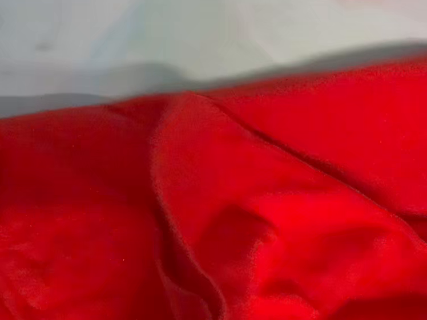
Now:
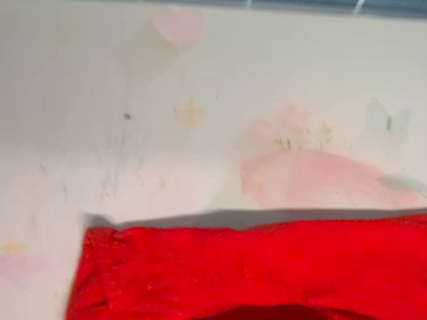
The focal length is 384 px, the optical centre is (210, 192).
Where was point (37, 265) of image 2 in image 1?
out of view
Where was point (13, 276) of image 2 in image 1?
out of view
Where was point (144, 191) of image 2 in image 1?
out of view
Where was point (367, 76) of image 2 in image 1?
out of view
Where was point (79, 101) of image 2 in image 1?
out of view
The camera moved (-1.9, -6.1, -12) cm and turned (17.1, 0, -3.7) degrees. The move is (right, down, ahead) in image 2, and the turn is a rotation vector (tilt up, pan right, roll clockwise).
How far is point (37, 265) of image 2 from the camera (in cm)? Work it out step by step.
In image 1: out of view, so can't triangulate
Estimated depth ≈ 32.2 cm
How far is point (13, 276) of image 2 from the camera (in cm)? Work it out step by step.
In image 1: out of view, so can't triangulate
Estimated depth ≈ 31.8 cm
